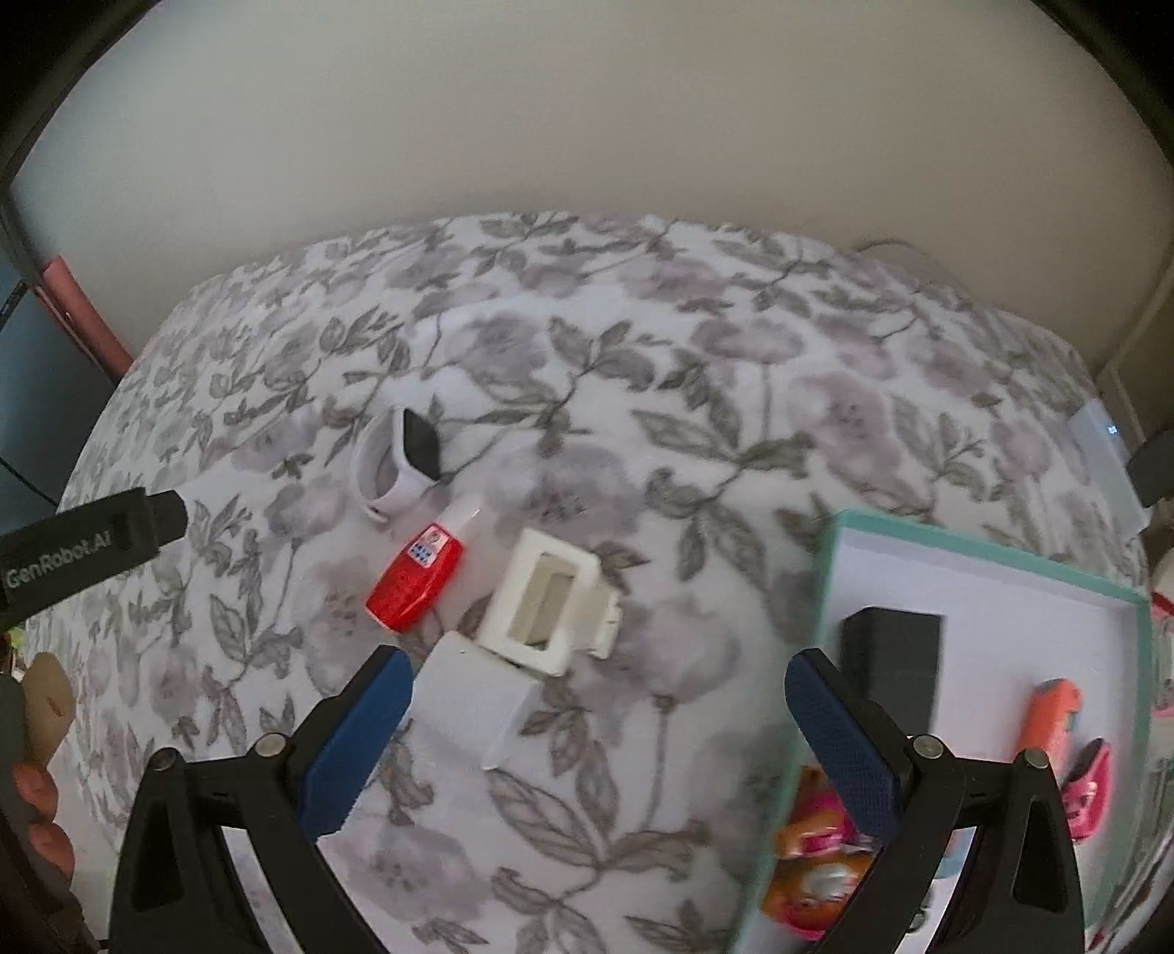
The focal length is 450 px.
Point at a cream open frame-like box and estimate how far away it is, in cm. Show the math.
Position in the image: (549, 602)
Endpoints: (529, 669), (584, 550)
Span in the image = sqrt((584 - 529)^2 + (669 - 550)^2) = 131 px
Real span ≈ 5.2 cm
Depth = focal length * real span / span in the image = 450 * 5.2 / 131 = 17.9 cm
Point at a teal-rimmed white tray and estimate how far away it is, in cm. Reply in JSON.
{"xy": [829, 585], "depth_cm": 15.8}
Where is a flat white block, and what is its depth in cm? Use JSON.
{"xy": [472, 701], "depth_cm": 15.7}
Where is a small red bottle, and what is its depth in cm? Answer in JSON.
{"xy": [417, 579], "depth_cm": 18.9}
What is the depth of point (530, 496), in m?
0.221
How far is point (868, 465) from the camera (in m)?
0.212
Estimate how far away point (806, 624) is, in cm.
18.2
